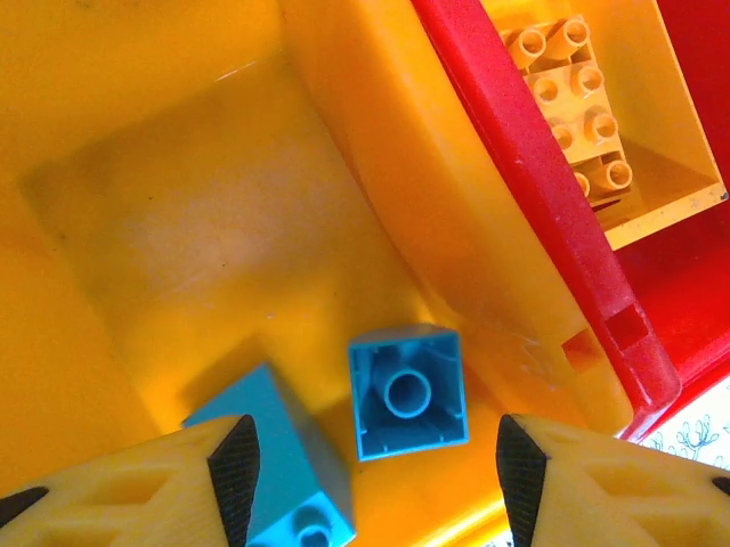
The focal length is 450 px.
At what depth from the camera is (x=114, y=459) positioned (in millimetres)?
71

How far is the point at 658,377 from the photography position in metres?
0.086

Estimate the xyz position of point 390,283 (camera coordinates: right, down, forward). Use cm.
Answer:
(0.8, 0.3, 15.5)

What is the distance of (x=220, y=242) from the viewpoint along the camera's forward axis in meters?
0.148

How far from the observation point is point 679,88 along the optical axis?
0.136 meters

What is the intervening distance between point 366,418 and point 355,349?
0.024 m

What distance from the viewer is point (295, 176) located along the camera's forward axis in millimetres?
152

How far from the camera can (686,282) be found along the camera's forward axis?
0.165 m

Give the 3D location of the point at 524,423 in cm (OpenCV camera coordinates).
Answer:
(2.9, 2.8, 8.3)

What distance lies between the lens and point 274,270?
0.494 feet

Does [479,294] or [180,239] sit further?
[180,239]

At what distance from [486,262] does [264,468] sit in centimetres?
8.3

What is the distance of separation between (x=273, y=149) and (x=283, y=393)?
0.265 ft

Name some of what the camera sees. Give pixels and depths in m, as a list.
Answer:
- yellow-orange open plastic bin (171,262): 0.146 m
- overturned blue brick (407,391): 0.132 m

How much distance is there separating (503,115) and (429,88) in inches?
0.58

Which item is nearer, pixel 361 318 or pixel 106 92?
pixel 106 92

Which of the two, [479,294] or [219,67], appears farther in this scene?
[219,67]

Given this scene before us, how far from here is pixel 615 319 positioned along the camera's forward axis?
0.084m
